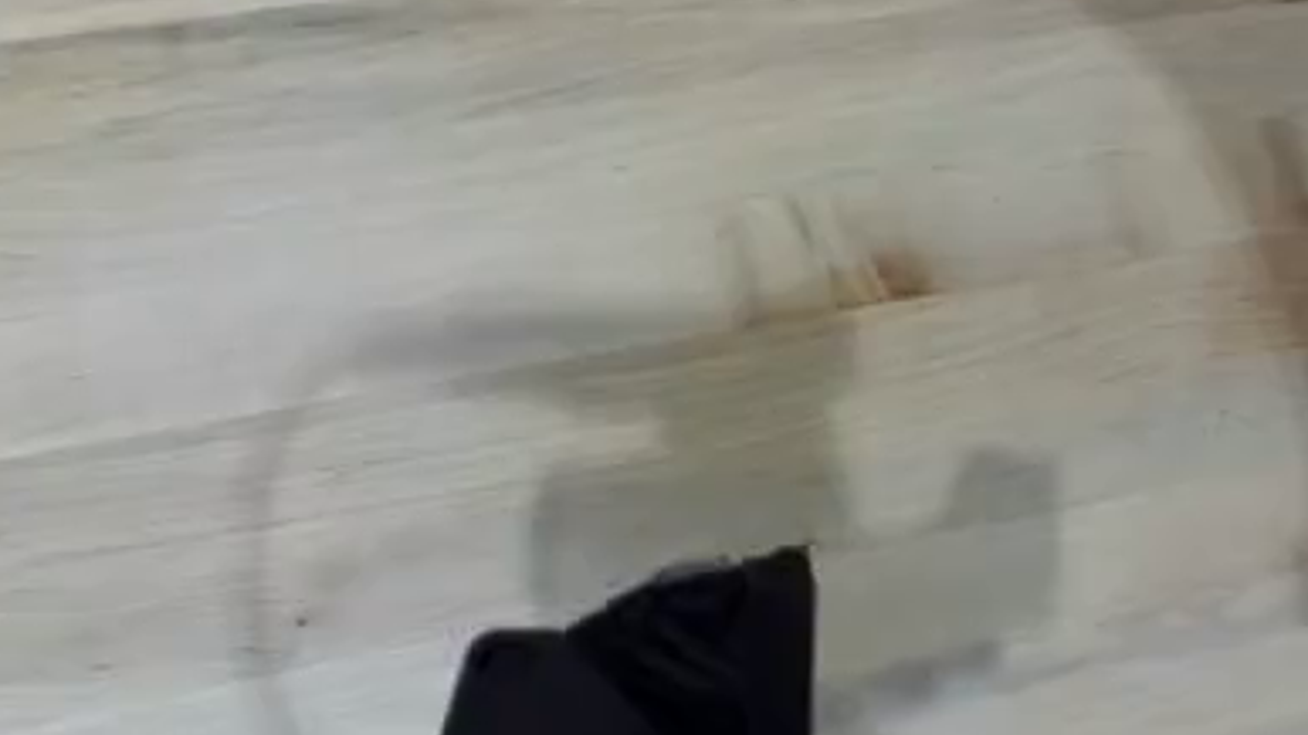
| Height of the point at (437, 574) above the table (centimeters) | 0.0 |
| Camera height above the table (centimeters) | 46.3 |
